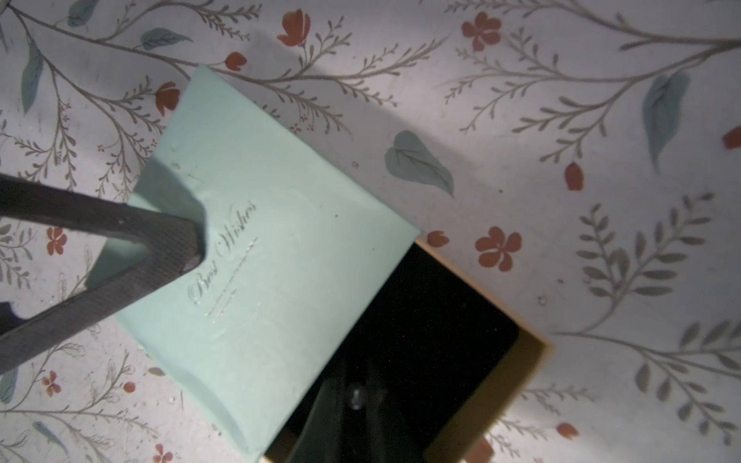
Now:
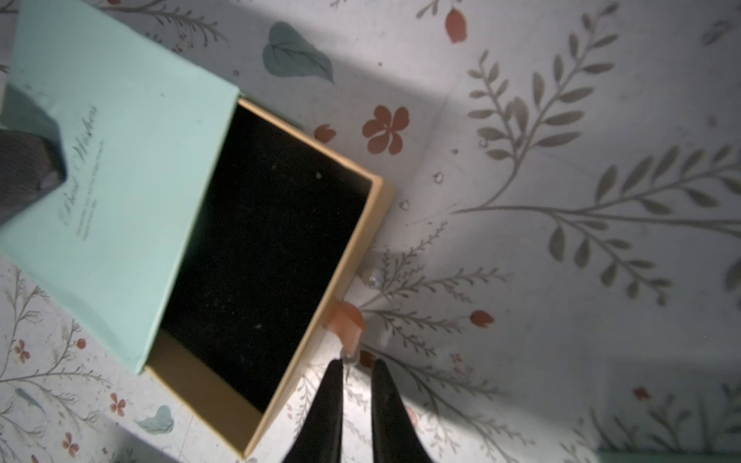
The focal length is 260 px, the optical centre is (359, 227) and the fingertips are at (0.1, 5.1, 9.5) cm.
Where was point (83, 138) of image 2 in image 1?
[234, 229]
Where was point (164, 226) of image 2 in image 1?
[314, 332]
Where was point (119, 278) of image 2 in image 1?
[251, 369]
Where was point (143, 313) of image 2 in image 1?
[271, 409]
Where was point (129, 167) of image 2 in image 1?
[283, 269]
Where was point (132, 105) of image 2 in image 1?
[299, 215]
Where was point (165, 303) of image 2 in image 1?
[296, 404]
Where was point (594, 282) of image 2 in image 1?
[672, 416]
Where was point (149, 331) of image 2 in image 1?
[274, 426]
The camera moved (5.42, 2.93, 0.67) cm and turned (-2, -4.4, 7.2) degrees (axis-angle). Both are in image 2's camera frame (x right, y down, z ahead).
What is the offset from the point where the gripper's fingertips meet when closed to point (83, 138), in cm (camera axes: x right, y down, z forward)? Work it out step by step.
Match in image 1: (234, 229)
Lens distortion: small
Without the rotation = (234, 229) rotated by (2, 4.4, -7.2) degrees = (258, 234)
Shift in x = 258 − 83 = 175 px
Pixels from centre = 258 − 359 = -101 px
Depth = (focal length × move right − pixels from centre × move ahead) ÷ shift = (260 × 5.42 − (-101) × 0.67) ÷ 175 = (1409.2 − (-67.67)) ÷ 175 = 1476.87 ÷ 175 = 8.4 cm
Right of the camera ≈ -8.9 cm
Down from the camera ≈ -2.7 cm
Offset = (right, down, depth) − fingertips = (-8.9, -2.7, 8.4) − (0.1, 5.1, 9.5) = (-9.0, -7.8, -1.1) cm
Between the fingers? no
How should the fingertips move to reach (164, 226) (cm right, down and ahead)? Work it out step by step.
Match in image 1: (314, 332)
Lens distortion: small
Without the rotation = (314, 332) rotated by (2, 4.4, -7.2) degrees = (347, 324)
Shift in x = 347 − 164 = 183 px
Pixels from centre = 347 − 359 = -12 px
Depth = (focal length × move right − pixels from centre × move ahead) ÷ shift = (260 × 5.42 − (-12) × 0.67) ÷ 183 = (1409.2 − (-8.04)) ÷ 183 = 1417.24 ÷ 183 = 7.7 cm
Right of the camera = (x − centre x) × depth ÷ focal length = (164 − 359) × 7.7 ÷ 260 = -5.8 cm
Down from the camera = (y − centre y) × depth ÷ focal length = (226 − 227) × 7.7 ÷ 260 = 0.0 cm
Offset = (right, down, depth) − fingertips = (-5.8, 0.0, 7.7) − (0.1, 5.1, 9.5) = (-5.9, -5.1, -1.8) cm
Between the fingers? no
